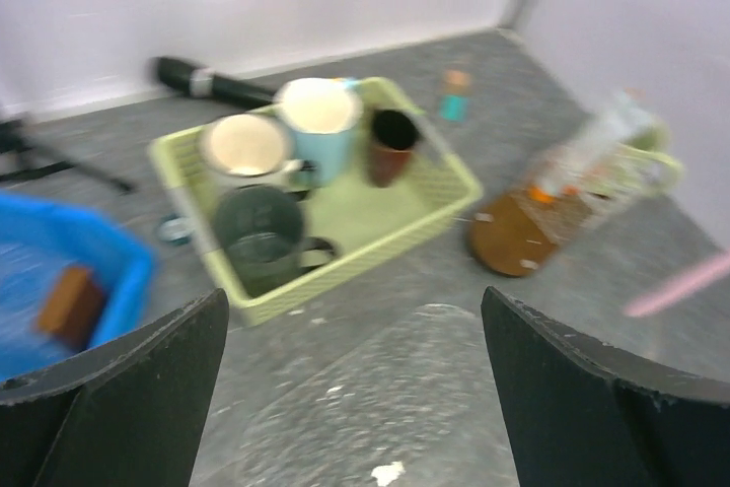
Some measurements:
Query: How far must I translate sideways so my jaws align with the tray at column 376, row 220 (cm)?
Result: Right: 2.3 cm
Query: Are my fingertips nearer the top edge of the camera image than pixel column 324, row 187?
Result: No
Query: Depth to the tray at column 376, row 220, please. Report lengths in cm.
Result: 54.2 cm
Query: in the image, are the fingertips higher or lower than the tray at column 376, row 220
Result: Lower
